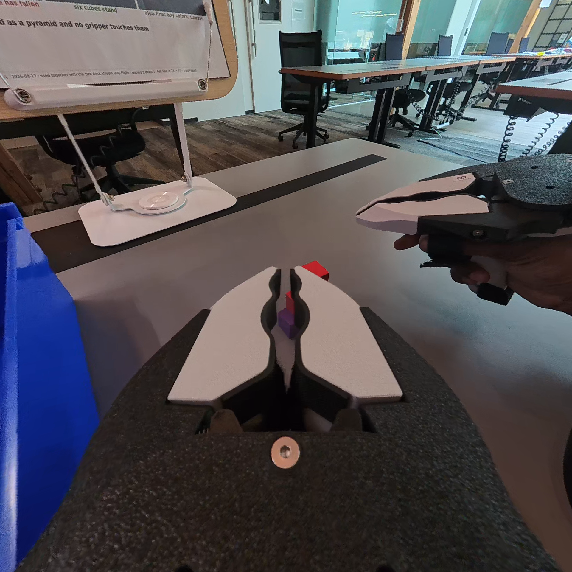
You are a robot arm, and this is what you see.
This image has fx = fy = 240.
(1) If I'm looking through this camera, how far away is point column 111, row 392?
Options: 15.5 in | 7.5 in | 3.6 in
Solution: 7.5 in
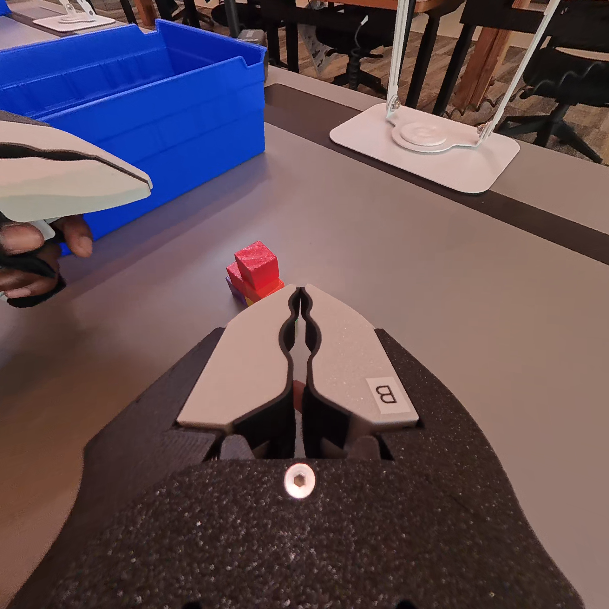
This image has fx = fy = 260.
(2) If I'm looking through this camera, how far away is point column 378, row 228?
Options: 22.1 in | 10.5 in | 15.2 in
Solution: 10.5 in
